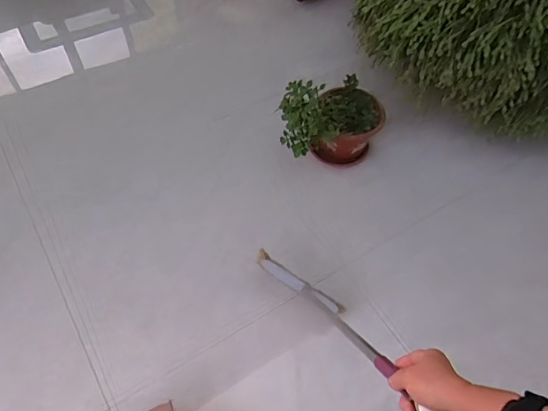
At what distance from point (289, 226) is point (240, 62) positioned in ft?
4.10

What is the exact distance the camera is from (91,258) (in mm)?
1464

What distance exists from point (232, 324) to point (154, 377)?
0.855 ft

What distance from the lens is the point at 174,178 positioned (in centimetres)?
165.4

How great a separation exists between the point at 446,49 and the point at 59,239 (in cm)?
143.2

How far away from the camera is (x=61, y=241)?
1.49m

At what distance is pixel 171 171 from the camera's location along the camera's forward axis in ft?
5.52

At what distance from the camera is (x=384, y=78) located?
5.648 ft

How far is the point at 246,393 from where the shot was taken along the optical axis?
4.094ft

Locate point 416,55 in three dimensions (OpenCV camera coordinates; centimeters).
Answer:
(49.1, -51.7, 153.6)

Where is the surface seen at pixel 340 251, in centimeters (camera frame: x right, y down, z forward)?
(23.0, 15.8, 153.1)

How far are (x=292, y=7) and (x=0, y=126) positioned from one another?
1578mm

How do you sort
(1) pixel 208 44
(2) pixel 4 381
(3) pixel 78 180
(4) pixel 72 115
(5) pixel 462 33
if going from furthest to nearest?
(1) pixel 208 44 > (4) pixel 72 115 > (3) pixel 78 180 > (5) pixel 462 33 > (2) pixel 4 381

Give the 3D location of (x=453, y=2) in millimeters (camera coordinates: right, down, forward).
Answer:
(563, -636, 1397)

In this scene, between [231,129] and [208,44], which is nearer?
[231,129]

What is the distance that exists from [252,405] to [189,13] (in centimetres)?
208.2

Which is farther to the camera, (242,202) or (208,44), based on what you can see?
(208,44)

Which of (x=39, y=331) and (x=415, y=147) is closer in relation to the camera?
(x=39, y=331)

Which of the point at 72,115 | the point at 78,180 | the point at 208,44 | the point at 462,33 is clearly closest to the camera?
the point at 462,33

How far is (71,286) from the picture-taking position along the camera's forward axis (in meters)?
1.41

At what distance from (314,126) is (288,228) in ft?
1.19

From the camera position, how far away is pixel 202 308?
4.435ft

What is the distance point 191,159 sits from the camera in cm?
170.6
